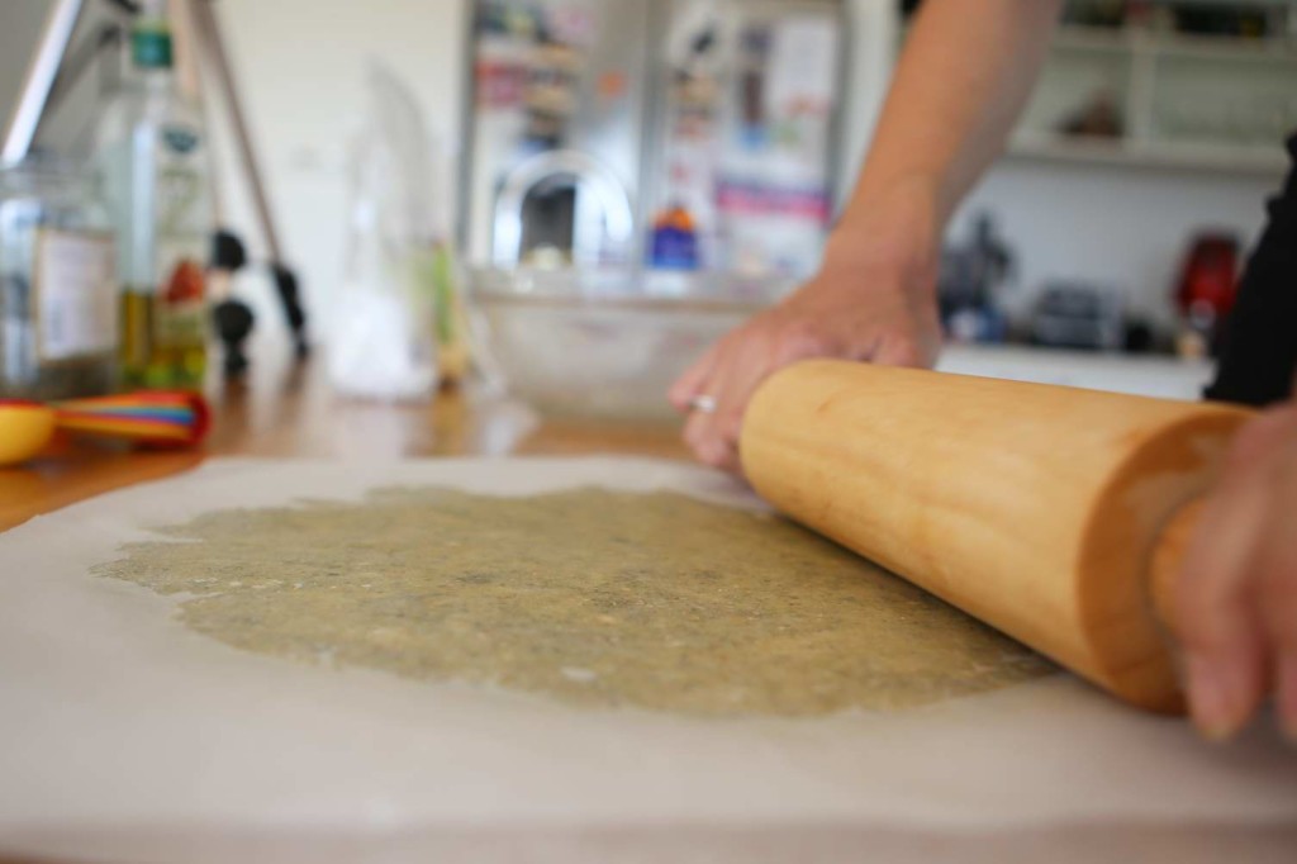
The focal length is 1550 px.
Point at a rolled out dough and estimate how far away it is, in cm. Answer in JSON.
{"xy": [576, 598], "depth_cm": 52.8}
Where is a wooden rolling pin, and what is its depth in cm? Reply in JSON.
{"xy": [1002, 501], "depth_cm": 50.7}
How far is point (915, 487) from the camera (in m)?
0.530
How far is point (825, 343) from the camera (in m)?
0.627
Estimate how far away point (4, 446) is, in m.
0.605
